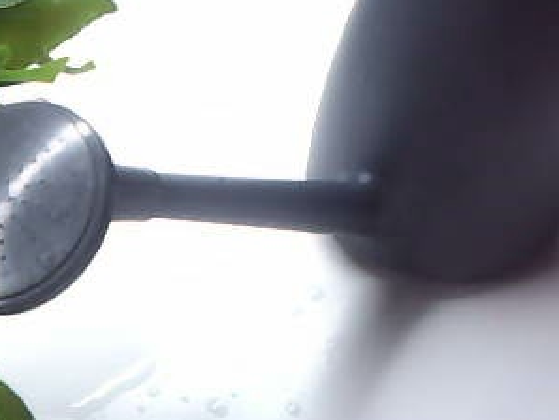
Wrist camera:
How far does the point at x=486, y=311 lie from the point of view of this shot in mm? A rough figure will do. About 442 millimeters.
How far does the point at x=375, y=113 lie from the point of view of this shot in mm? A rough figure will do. About 390 millimeters.
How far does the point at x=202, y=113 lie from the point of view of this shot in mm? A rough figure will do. About 534 millimeters.
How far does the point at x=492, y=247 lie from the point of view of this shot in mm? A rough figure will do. About 434 millimeters.
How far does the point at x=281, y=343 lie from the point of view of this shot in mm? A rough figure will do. About 434 millimeters.
